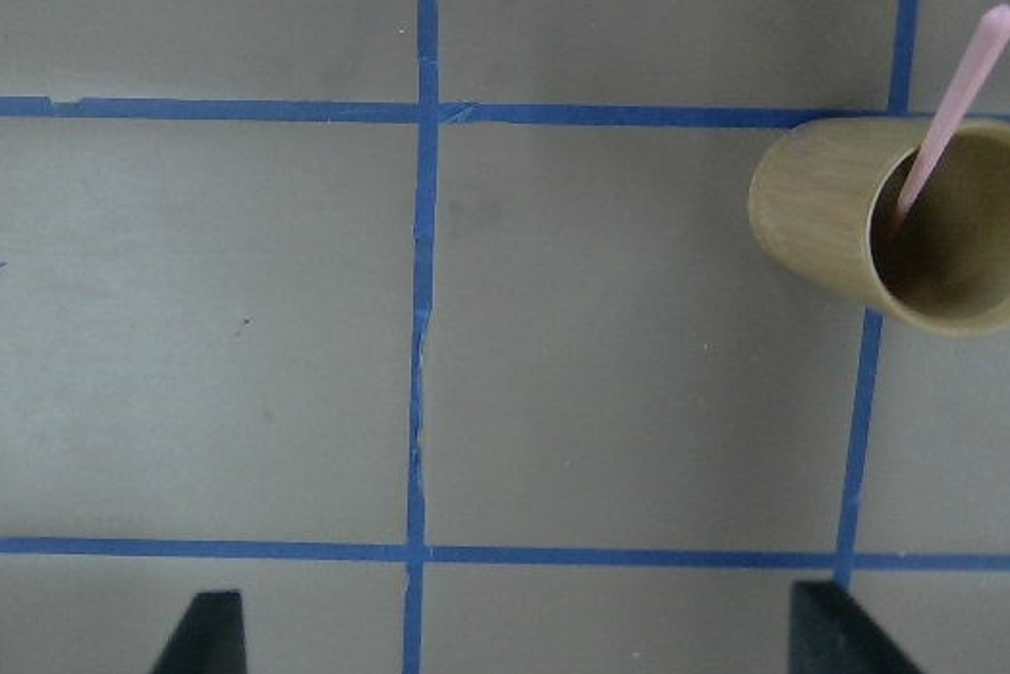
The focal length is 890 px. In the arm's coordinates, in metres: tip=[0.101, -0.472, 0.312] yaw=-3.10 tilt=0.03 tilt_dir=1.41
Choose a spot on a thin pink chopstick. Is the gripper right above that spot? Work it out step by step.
Thin pink chopstick: at (970, 72)
Where the gripper would land: (472, 318)
Gap right in the picture ≈ 0.146 m
Gap up in the picture ≈ 0.105 m
Picture right, in the arm's axes = (cos(yaw), sin(yaw)) = (cos(-3.10), sin(-3.10)) = (-0.999, -0.042)
Picture up, in the arm's axes = (-sin(yaw), cos(yaw)) = (0.042, -0.999)
Move = gap right × picture right + gap up × picture up = 0.146 × (-0.999, -0.042) + 0.105 × (0.042, -0.999) = (-0.141, -0.111) m
Goal = tip + move = (0.101, -0.472) + (-0.141, -0.111) = (-0.040, -0.583) m
Distance to move = √((-0.141)² + (-0.111)²) = 0.179 m
Lined up (within 0.02 m)? 0.179 ≥ 0.02, so no
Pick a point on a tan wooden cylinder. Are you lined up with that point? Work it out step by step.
Tan wooden cylinder: at (844, 215)
Where the gripper would land: (472, 318)
Gap right in the picture ≈ 0.145 m
Gap up in the picture ≈ 0.058 m
Picture right, in the arm's axes = (cos(yaw), sin(yaw)) = (cos(-3.10), sin(-3.10)) = (-0.999, -0.042)
Picture up, in the arm's axes = (-sin(yaw), cos(yaw)) = (0.042, -0.999)
Move = gap right × picture right + gap up × picture up = 0.145 × (-0.999, -0.042) + 0.058 × (0.042, -0.999) = (-0.142, -0.064) m
Goal = tip + move = (0.101, -0.472) + (-0.142, -0.064) = (-0.041, -0.536) m
Distance to move = √((-0.142)² + (-0.064)²) = 0.156 m
Lined up (within 0.02 m)? 0.156 ≥ 0.02, so no
